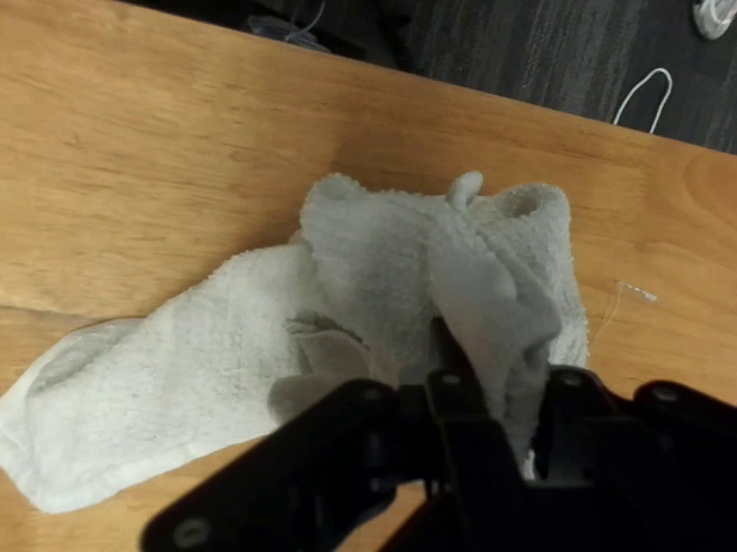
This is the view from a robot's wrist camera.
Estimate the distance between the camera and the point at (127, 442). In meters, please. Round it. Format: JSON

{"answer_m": 0.23}

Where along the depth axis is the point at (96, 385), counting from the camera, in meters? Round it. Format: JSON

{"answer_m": 0.23}

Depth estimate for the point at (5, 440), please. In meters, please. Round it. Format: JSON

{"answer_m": 0.25}

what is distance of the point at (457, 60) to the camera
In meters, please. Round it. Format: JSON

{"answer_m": 1.16}

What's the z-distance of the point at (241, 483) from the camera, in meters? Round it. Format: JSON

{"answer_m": 0.09}

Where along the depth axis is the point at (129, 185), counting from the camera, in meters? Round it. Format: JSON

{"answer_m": 0.26}

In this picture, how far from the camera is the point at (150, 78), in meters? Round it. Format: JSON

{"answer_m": 0.26}

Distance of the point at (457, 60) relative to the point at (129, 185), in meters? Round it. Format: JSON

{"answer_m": 1.03}

